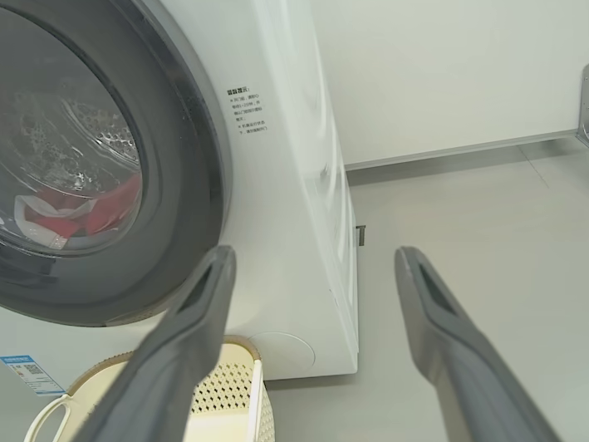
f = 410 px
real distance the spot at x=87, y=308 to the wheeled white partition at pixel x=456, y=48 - 0.739m
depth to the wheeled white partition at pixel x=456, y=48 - 0.756m
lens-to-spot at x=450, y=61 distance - 0.769m
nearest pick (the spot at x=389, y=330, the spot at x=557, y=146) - The spot at x=389, y=330
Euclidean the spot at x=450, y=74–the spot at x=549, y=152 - 0.285m
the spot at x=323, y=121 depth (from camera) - 0.529m
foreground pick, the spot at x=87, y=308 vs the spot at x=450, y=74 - The spot at x=87, y=308
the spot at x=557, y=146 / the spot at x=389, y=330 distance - 0.607m
